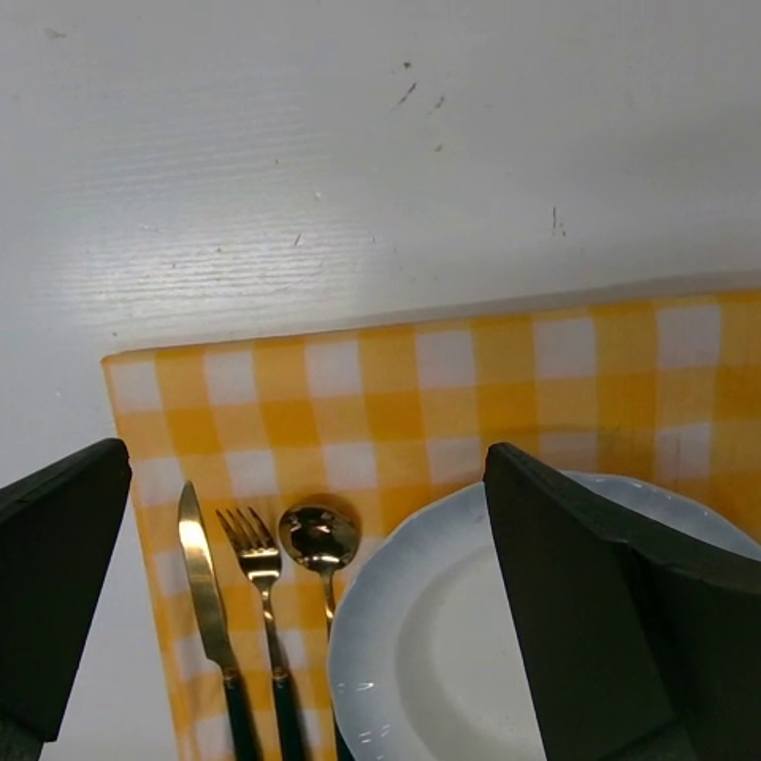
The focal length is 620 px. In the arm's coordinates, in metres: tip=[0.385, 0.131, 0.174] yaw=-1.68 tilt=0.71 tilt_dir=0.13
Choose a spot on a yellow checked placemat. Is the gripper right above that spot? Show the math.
Yellow checked placemat: pixel (685, 395)
Going straight down, the gripper lands at: (377, 363)
Error right in the picture ≈ 0.131 m
Error up in the picture ≈ -0.010 m
Picture right, in the arm's axes = (cos(yaw), sin(yaw)) = (cos(-1.68), sin(-1.68)) = (-0.109, -0.994)
Picture up, in the arm's axes = (-sin(yaw), cos(yaw)) = (0.994, -0.109)
Move = error right × picture right + error up × picture up = 0.131 × (-0.109, -0.994) + (-0.010) × (0.994, -0.109) = (-0.024, -0.129) m
Goal = tip + move = (0.385, 0.131) + (-0.024, -0.129) = (0.361, 0.002) m
Length of the move = √((-0.024)² + (-0.129)²) = 0.131 m
Lined up (within 0.02 m)? 0.131 ≥ 0.02, so no
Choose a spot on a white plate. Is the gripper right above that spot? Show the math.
White plate: pixel (425, 658)
Going straight down, the gripper lands at: (377, 363)
Error right in the picture ≈ 0.025 m
Error up in the picture ≈ -0.148 m
Picture right, in the arm's axes = (cos(yaw), sin(yaw)) = (cos(-1.68), sin(-1.68)) = (-0.109, -0.994)
Picture up, in the arm's axes = (-sin(yaw), cos(yaw)) = (0.994, -0.109)
Move = error right × picture right + error up × picture up = 0.025 × (-0.109, -0.994) + (-0.148) × (0.994, -0.109) = (-0.150, -0.009) m
Goal = tip + move = (0.385, 0.131) + (-0.150, -0.009) = (0.235, 0.122) m
Length of the move = √((-0.150)² + (-0.009)²) = 0.150 m
Lined up (within 0.02 m)? 0.150 ≥ 0.02, so no
